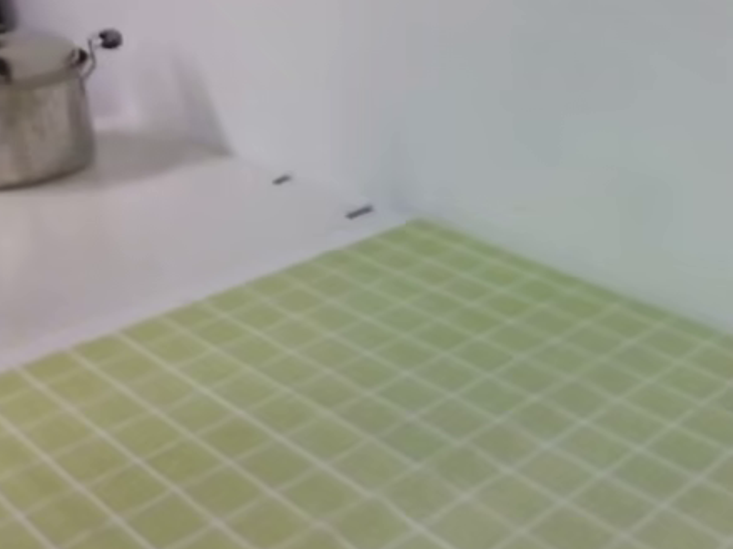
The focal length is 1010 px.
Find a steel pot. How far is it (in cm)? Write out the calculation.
Location: (35, 122)
Opposite edges: (50, 35), (50, 179)
Apparent size = 179 − 35 = 144 px
True size ≈ 16.0 cm
Depth = focal length × true size ÷ apparent size = 1010 × 16.0 ÷ 144 = 112.2 cm
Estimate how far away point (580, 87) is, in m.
0.84
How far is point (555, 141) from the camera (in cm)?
87.7
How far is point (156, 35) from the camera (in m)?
1.24
